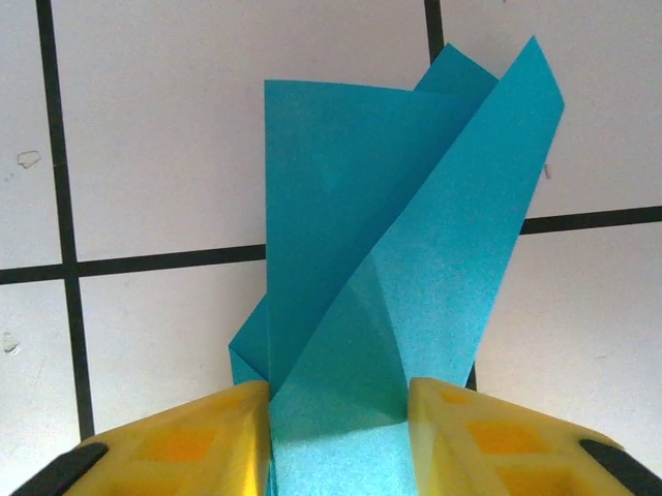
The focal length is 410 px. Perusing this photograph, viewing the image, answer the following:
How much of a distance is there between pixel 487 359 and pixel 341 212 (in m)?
0.053

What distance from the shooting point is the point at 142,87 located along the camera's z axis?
4.12 inches

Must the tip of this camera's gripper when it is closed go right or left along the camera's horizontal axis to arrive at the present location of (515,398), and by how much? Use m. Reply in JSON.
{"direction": "right", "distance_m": 0.045}

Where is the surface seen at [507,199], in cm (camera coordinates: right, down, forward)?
(4.2, -1.2, 9.7)

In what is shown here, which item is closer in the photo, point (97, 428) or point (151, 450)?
point (151, 450)

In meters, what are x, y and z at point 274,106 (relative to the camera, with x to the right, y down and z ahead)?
(-0.013, -0.035, 0.097)

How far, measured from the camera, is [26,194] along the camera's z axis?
10.6 cm

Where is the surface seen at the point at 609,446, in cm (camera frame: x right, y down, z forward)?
(4.2, 3.0, 6.1)

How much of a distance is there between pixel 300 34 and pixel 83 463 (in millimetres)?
102

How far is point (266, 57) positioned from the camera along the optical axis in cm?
10.4

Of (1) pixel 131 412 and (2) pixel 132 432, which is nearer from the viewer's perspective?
(2) pixel 132 432

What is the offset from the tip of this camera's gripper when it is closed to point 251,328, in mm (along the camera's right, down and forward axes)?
(-22, -15, 12)

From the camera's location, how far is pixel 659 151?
0.102 meters

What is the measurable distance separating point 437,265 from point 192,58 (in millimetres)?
81

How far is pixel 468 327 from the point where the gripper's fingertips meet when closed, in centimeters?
3.5

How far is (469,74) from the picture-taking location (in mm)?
103

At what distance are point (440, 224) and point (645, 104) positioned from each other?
63 mm

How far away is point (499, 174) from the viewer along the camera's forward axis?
3.78 inches

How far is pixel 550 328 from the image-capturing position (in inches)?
4.07

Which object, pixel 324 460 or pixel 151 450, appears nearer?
pixel 151 450

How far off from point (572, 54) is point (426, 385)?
9.0cm

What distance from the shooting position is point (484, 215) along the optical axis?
0.096m

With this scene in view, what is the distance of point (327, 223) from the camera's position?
0.310 ft
